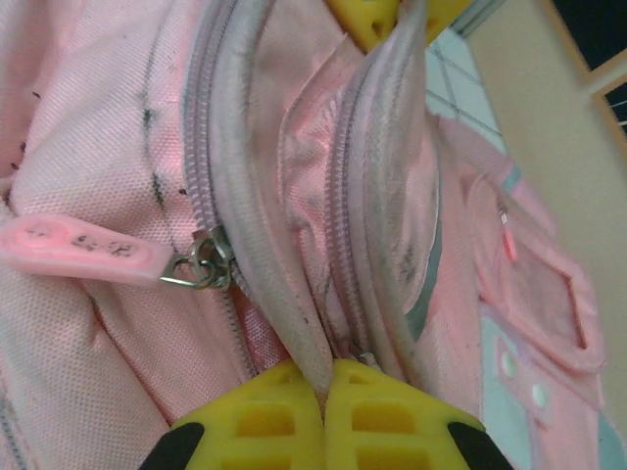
Could you estimate how far pixel [331, 292] is from the camera? Reply in plain English.
Pixel [331, 292] appears at a camera distance of 108 millimeters.

Could you estimate how far pixel [533, 172] is from the camera? Reply in plain English.
Pixel [533, 172] appears at a camera distance of 515 millimeters.

Could you estimate how far pixel [494, 54] is from the camera? Reply in plain English.
Pixel [494, 54] appears at a camera distance of 612 millimeters.

Could you estimate how far pixel [81, 106] is from the camera? Reply in plain English.
Pixel [81, 106] appears at a camera distance of 96 millimeters.

Could you estimate how far pixel [127, 84] is from the camera? Reply in plain English.
Pixel [127, 84] appears at a camera distance of 95 millimeters.

Could you estimate how far pixel [127, 305] is from the camera? Reply in plain English.
Pixel [127, 305] appears at a camera distance of 92 millimeters.

